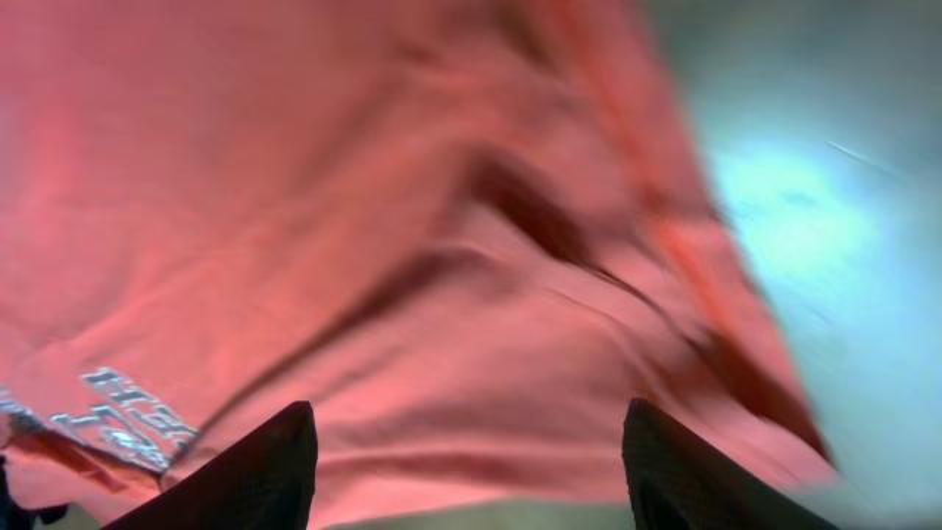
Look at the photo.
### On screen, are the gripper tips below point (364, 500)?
No

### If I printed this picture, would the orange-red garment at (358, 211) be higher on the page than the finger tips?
Yes

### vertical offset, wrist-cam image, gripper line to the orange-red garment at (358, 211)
Up 2.0 cm

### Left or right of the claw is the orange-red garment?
Left

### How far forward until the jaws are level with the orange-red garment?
8.2 cm

